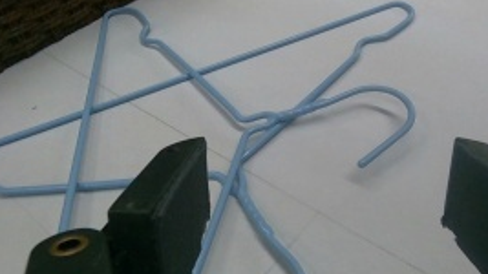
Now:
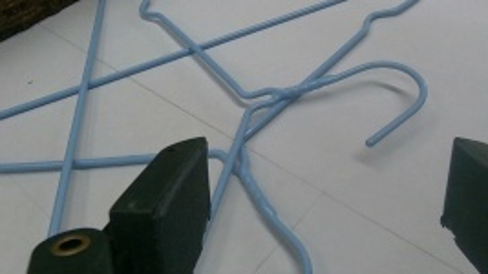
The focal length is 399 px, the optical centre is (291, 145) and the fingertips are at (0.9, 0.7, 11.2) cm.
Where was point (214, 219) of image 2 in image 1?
[214, 237]
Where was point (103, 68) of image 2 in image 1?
[104, 94]
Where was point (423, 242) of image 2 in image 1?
[414, 258]
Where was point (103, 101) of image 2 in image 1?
[105, 125]
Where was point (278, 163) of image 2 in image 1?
[275, 184]
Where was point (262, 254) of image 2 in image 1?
[259, 273]
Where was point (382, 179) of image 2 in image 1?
[374, 199]
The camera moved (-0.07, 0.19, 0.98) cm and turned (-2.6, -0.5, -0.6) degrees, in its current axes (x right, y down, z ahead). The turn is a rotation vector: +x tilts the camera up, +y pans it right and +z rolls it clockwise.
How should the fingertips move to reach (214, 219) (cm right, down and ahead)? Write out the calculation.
Match in image 1: (214, 237)
Lens distortion: small
Corrected for the turn = (214, 237) rotated by (2.6, 0.5, 0.6) degrees = (217, 217)
Parallax in x = 217 − 214 = 3 px, too small to triangulate
Depth by eye ≈ 19.1 cm
Right of the camera = (x − centre x) × depth / focal length = (214 − 291) × 19.1 / 399 = -3.7 cm
Down from the camera = (y − centre y) × depth / focal length = (219 − 145) × 19.1 / 399 = 3.5 cm
From the fingertips = (right, down, depth) − fingertips = (-3.7, 3.5, 19.1) − (0.9, 0.7, 11.2) = (-4.6, 2.8, 7.9) cm
Between the fingers? no
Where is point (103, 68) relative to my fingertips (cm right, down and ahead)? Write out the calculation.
Match in image 1: (104, 94)
Lens distortion: small
Corrected for the turn = (104, 94) rotated by (2.6, 0.5, 0.6) degrees = (108, 74)
Parallax in y = 74 − 68 = 6 px, too small to triangulate
Depth by eye ≈ 27.7 cm
Right of the camera ≈ -13.2 cm
Down from the camera ≈ -5.4 cm
From the fingertips = (right, down, depth) − fingertips = (-13.2, -5.4, 27.7) − (0.9, 0.7, 11.2) = (-14.1, -6.1, 16.5) cm
Between the fingers? no
